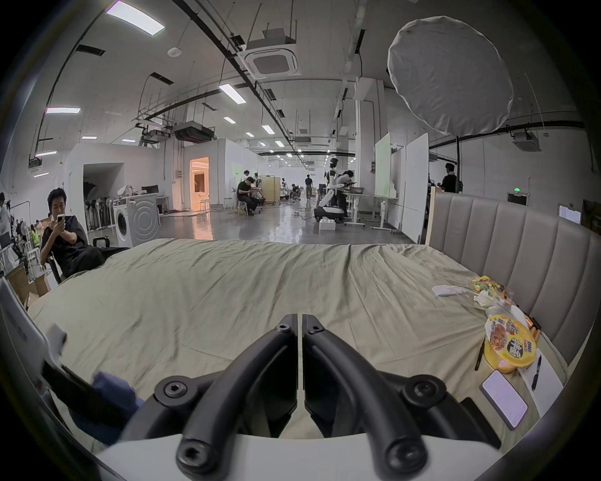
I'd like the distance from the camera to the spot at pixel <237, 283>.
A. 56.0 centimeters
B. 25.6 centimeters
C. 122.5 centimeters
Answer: A
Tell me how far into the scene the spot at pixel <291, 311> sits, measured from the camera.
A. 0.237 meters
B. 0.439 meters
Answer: B
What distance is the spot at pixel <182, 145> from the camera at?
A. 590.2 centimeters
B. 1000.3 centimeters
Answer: A
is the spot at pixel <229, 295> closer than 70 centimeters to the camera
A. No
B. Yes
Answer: B
